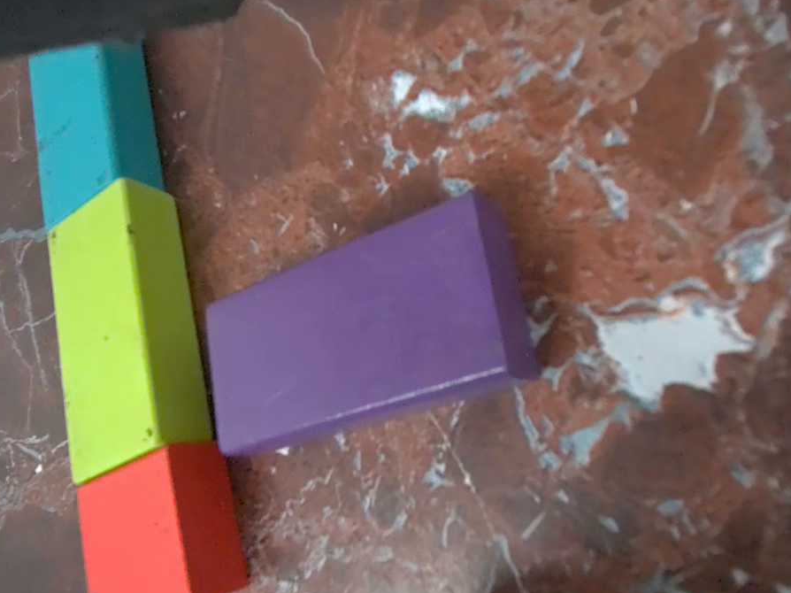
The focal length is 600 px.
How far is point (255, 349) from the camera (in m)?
0.113
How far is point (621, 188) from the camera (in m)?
0.100
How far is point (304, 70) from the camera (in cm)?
13.6
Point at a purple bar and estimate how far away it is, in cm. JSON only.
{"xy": [368, 326], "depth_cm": 10.2}
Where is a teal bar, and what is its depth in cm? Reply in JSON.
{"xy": [92, 128], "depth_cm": 14.5}
